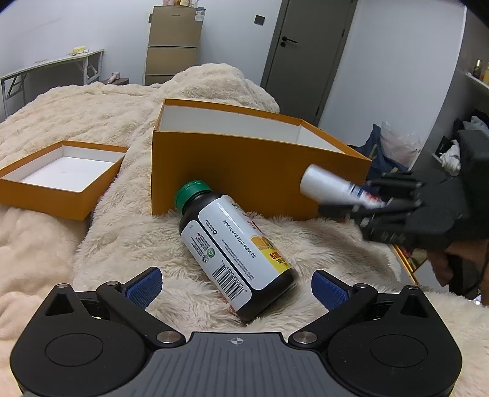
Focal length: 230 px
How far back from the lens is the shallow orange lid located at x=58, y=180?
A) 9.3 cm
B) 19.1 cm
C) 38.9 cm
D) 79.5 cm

C) 38.9 cm

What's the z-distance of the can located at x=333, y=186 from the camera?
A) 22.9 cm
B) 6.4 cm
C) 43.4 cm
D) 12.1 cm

A) 22.9 cm

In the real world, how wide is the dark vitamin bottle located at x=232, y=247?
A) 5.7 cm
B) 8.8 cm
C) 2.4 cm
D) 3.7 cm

A) 5.7 cm

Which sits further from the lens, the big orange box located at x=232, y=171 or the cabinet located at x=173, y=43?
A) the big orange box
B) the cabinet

B) the cabinet

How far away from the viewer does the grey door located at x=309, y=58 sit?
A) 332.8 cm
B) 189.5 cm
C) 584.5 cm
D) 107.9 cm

B) 189.5 cm

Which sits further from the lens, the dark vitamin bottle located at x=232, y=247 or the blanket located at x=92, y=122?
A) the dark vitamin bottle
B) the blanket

B) the blanket

